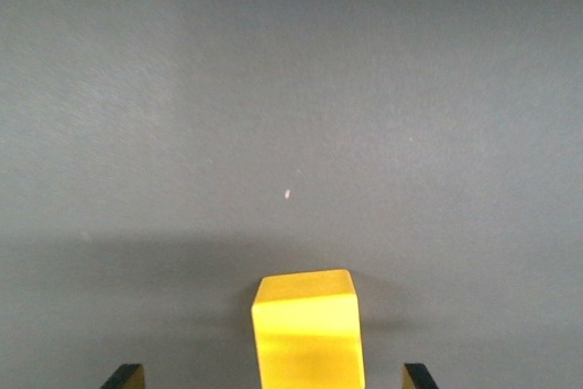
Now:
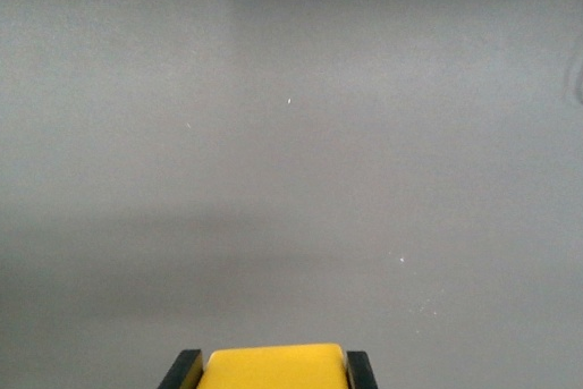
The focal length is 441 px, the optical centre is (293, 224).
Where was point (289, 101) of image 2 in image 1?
[295, 196]
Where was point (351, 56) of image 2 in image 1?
[420, 111]
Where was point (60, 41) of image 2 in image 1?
out of view
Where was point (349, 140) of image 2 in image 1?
[413, 272]
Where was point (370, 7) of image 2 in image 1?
[460, 18]
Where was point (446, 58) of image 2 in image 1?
out of view
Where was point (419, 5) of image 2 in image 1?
[556, 17]
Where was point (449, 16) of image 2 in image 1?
out of view
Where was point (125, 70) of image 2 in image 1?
out of view
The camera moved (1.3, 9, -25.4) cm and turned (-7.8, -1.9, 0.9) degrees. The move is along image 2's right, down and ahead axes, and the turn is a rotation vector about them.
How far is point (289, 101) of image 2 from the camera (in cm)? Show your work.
Same point in image 1: (295, 196)
Lens distortion: small
With the camera's turn undone = (295, 196) rotated by (7.8, 1.9, -0.9) degrees = (309, 135)
Parallax in y = 135 − 101 = 34 px
Pixels from centre = 135 − 224 = -89 px
Depth = (focal length × move down − pixels from centre × move ahead) ÷ parallax = (441 × 9 − (-89) × (-25.4)) ÷ 34 = (3969 − 2260.6) ÷ 34 = 1708.4 ÷ 34 = 50.2 cm
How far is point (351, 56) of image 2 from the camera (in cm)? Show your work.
Same point in image 1: (420, 111)
Lens distortion: small
With the camera's turn undone = (420, 111) rotated by (7.8, 1.9, -0.9) degrees = (440, 40)
Parallax in x = 440 − 351 = 89 px
Pixels from centre = 440 − 293 = 147 px
Depth = (focal length × move right − pixels from centre × move ahead) ÷ parallax = (441 × 1.3 − 147 × (-25.4)) ÷ 89 = (573.3 − (-3733.8)) ÷ 89 = 4307.1 ÷ 89 = 48.4 cm
